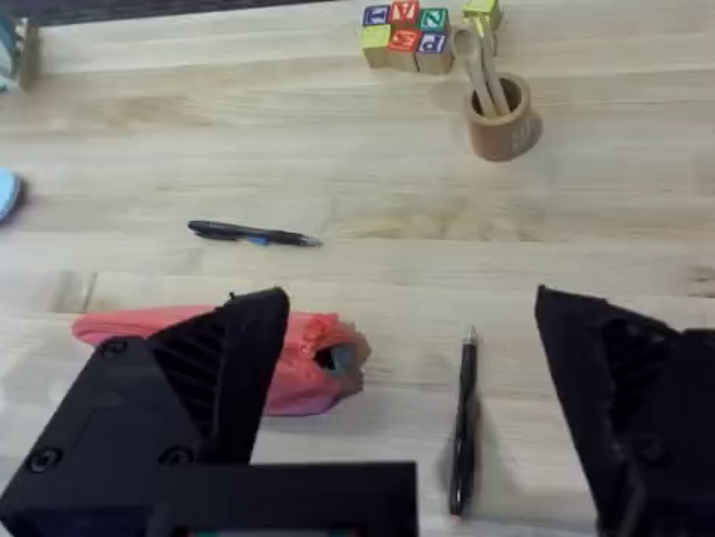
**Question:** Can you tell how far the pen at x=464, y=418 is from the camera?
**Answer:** It's roughly 421 mm from the lens.

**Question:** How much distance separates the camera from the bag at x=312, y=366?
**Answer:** The depth is 408 mm.

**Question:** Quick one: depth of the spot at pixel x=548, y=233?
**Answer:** Roughly 463 mm.

